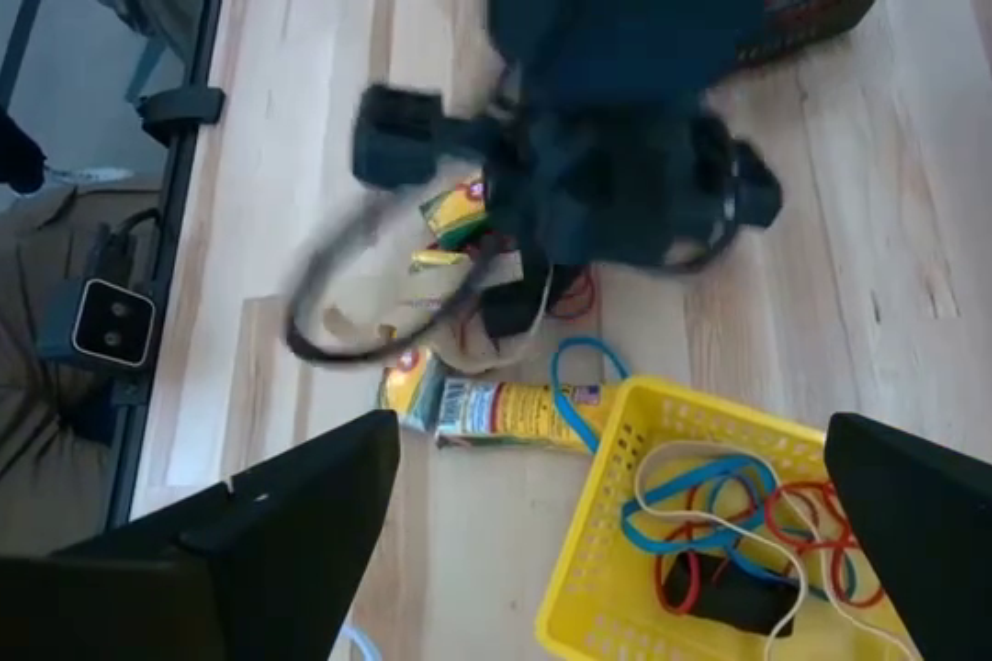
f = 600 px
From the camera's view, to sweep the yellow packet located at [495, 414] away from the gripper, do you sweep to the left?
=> yes
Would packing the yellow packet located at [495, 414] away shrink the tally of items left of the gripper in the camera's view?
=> yes
